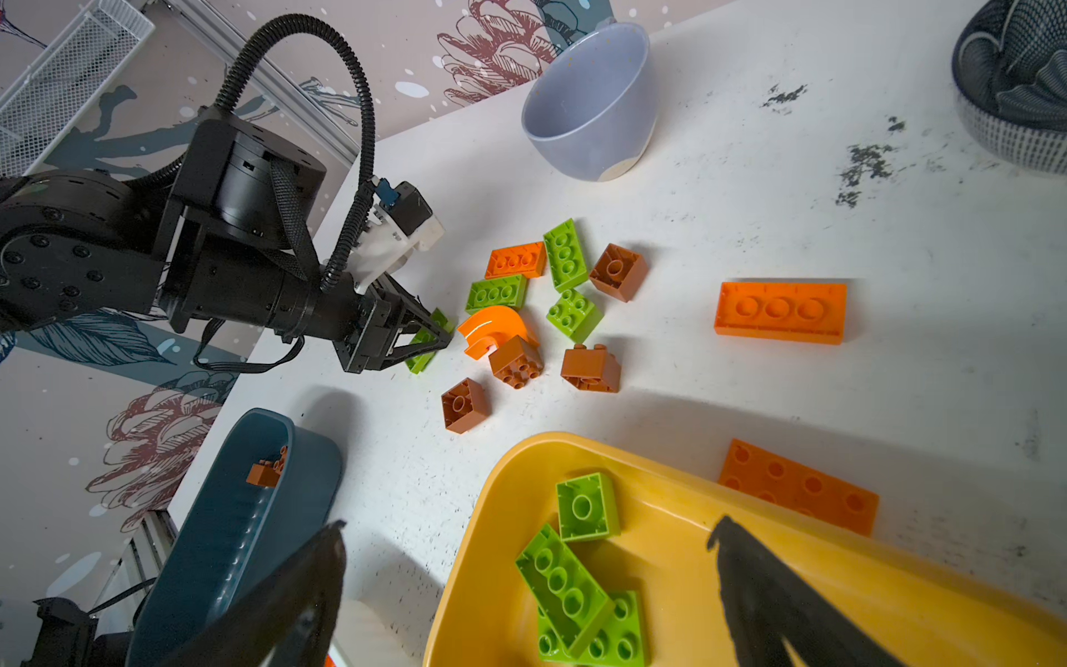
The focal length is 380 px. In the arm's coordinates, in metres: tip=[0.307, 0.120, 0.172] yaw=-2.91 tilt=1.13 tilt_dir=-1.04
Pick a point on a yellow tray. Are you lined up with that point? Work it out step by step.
Yellow tray: at (664, 517)
Going straight down, the gripper lands at: (679, 563)
Error right in the picture ≈ -0.003 m
Error up in the picture ≈ 0.022 m
Picture right, in the arm's axes = (cos(yaw), sin(yaw)) = (cos(-2.91), sin(-2.91)) = (-0.973, -0.230)
Picture up, in the arm's axes = (-sin(yaw), cos(yaw)) = (0.230, -0.973)
Move = error right * picture right + error up * picture up = -0.003 * (-0.973, -0.230) + 0.022 * (0.230, -0.973) = (0.008, -0.021) m
Target = tip + move = (0.307, 0.120) + (0.008, -0.021) = (0.315, 0.099) m
Distance to move = sqrt(0.008^2 + (-0.021)^2) = 0.022 m
Lined up (within 0.02 m)? 0.022 >= 0.02, so no
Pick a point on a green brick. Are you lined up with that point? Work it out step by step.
Green brick: at (576, 603)
Going straight down, the gripper lands at: (679, 563)
Error right in the picture ≈ -0.054 m
Error up in the picture ≈ -0.016 m
Picture right, in the arm's axes = (cos(yaw), sin(yaw)) = (cos(-2.91), sin(-2.91)) = (-0.973, -0.230)
Picture up, in the arm's axes = (-sin(yaw), cos(yaw)) = (0.230, -0.973)
Move = error right * picture right + error up * picture up = -0.054 * (-0.973, -0.230) + (-0.016) * (0.230, -0.973) = (0.049, 0.028) m
Target = tip + move = (0.307, 0.120) + (0.049, 0.028) = (0.356, 0.148) m
Distance to move = sqrt(0.049^2 + 0.028^2) = 0.056 m
Lined up (within 0.02 m)? 0.056 >= 0.02, so no
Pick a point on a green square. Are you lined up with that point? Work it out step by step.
Green square: at (587, 494)
Going straight down, the gripper lands at: (679, 563)
Error right in the picture ≈ -0.044 m
Error up in the picture ≈ 0.036 m
Picture right, in the arm's axes = (cos(yaw), sin(yaw)) = (cos(-2.91), sin(-2.91)) = (-0.973, -0.230)
Picture up, in the arm's axes = (-sin(yaw), cos(yaw)) = (0.230, -0.973)
Move = error right * picture right + error up * picture up = -0.044 * (-0.973, -0.230) + 0.036 * (0.230, -0.973) = (0.051, -0.025) m
Target = tip + move = (0.307, 0.120) + (0.051, -0.025) = (0.358, 0.095) m
Distance to move = sqrt(0.051^2 + (-0.025)^2) = 0.057 m
Lined up (within 0.02 m)? 0.057 >= 0.02, so no
